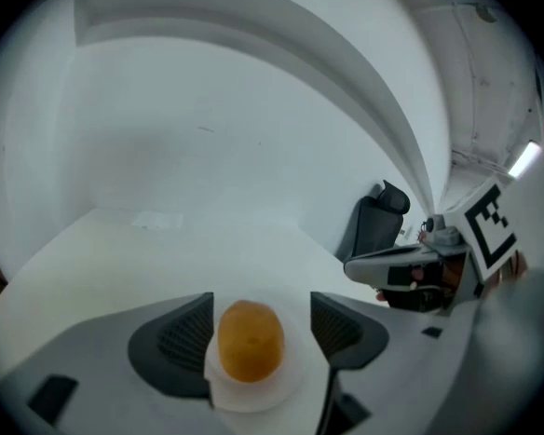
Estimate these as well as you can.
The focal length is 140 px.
Looking at this photo, what's the depth of the spot at (224, 278)?
Options: 24.9 cm | 15.9 cm | 10.2 cm | 38.9 cm
Answer: 24.9 cm
Quick one: depth of the spot at (173, 194)?
Options: 38.1 cm | 20.5 cm
Answer: 38.1 cm
The black office chair seen at (378, 220) closer than 40 cm to the lens?
Options: Yes | No
Answer: No
What is the depth value of the spot at (267, 206)?
Options: 27.8 cm | 53.9 cm | 104.5 cm | 202.6 cm
Answer: 53.9 cm
How far back from the lens is the spot at (148, 263)?
Options: 20.8 cm | 11.2 cm | 38.5 cm
Answer: 20.8 cm
